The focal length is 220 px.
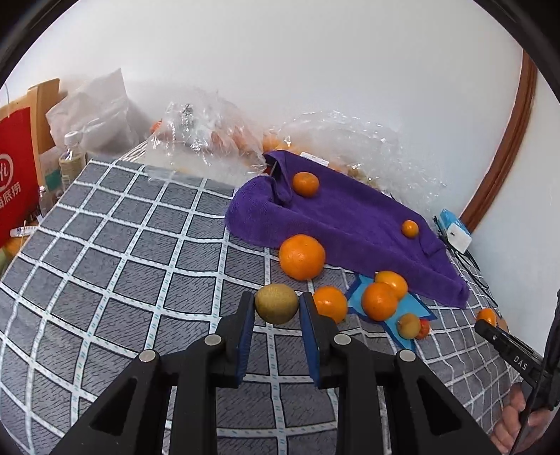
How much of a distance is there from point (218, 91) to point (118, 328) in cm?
49.1

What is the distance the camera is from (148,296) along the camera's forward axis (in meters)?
0.131

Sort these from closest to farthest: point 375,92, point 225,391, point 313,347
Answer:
point 313,347
point 225,391
point 375,92

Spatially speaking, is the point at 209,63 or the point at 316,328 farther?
the point at 209,63

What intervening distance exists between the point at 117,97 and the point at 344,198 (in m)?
0.502

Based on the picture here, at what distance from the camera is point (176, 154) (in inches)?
10.42

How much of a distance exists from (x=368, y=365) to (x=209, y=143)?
1.051 ft

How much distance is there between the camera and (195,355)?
6.3 centimetres

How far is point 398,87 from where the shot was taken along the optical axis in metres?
0.398

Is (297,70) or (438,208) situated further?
(438,208)

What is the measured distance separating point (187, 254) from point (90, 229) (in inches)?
4.11

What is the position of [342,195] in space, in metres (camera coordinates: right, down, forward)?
(0.114, -0.059, 0.383)

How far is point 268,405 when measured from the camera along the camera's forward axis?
100mm

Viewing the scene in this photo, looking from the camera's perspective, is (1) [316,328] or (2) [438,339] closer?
(1) [316,328]

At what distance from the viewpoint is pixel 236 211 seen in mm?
209

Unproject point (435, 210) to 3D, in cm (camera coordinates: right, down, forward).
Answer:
(51.6, -6.7, 58.7)

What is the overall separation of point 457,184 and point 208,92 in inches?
30.41

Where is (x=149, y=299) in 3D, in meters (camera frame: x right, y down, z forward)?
(-0.094, 0.050, 0.130)

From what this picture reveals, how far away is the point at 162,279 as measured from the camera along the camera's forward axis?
14.7 centimetres

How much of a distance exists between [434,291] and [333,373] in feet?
0.879

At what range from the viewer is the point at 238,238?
210 millimetres

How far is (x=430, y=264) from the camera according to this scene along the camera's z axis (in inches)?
12.31

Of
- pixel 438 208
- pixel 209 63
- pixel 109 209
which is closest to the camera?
pixel 109 209
